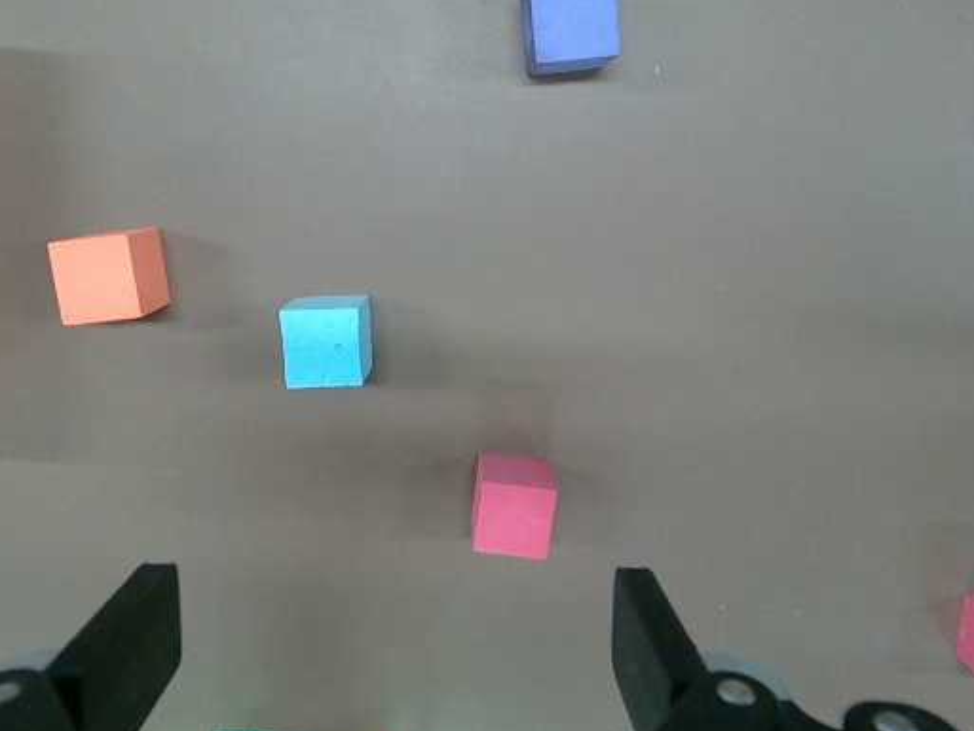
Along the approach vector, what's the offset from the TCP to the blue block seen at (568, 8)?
35.9 cm
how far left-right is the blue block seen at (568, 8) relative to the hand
9.3 cm to the right
